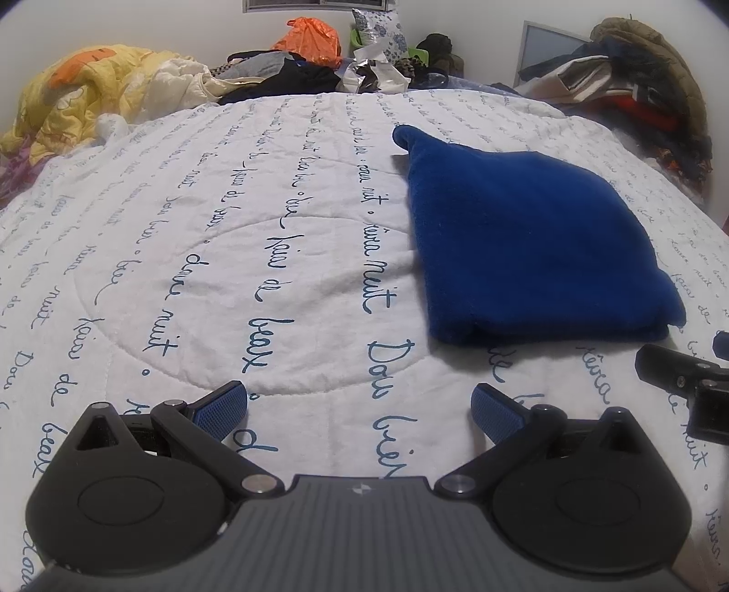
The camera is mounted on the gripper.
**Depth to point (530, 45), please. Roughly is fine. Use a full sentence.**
The distance from the camera to point (530, 45) is 1.62 meters.

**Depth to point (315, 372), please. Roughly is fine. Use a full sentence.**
The distance from the camera to point (315, 372) is 0.17 meters.

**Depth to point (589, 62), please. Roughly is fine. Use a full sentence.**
The distance from the camera to point (589, 62) is 1.03 meters.

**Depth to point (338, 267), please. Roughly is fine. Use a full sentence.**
The distance from the camera to point (338, 267) is 0.22 meters.

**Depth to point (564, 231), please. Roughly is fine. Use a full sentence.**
The distance from the camera to point (564, 231) is 0.22 meters.

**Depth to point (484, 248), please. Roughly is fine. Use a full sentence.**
The distance from the camera to point (484, 248) is 0.20 meters.

